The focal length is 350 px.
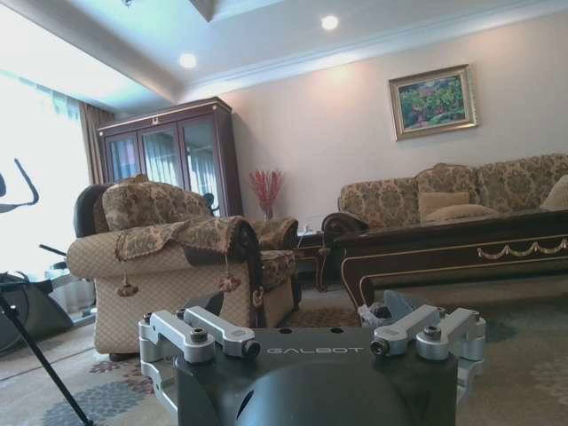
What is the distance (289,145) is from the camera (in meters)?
3.910

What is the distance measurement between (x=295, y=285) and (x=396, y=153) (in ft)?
6.532

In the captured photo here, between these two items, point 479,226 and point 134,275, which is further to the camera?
point 134,275

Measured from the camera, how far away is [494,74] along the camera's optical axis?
11.181ft

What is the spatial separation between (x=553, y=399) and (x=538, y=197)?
251.8 centimetres

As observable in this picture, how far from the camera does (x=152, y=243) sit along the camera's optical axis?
5.090 ft

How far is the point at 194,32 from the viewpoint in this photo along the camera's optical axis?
321.1 cm

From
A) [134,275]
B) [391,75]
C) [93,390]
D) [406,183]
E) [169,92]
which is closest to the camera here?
[93,390]

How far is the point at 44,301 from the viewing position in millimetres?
2486

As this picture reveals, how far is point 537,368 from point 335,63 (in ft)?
11.221

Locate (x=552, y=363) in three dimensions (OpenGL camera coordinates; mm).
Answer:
(947, -514, -1225)

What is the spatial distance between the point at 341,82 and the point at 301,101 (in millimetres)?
476

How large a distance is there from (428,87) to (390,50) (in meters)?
0.573

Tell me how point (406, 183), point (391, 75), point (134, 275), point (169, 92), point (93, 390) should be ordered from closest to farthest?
point (93, 390), point (134, 275), point (406, 183), point (391, 75), point (169, 92)

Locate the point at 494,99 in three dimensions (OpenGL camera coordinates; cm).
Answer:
(206.6, 116.3, -340.5)

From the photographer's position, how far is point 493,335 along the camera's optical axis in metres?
1.540

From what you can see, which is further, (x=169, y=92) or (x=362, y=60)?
(x=169, y=92)

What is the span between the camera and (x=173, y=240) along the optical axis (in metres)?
1.525

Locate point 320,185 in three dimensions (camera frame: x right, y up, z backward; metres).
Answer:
(0.394, 0.350, -3.815)

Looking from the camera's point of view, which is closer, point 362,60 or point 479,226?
point 479,226

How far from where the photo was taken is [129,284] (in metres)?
1.598

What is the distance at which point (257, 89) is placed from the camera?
4.011 metres

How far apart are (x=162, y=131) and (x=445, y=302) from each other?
323.7cm
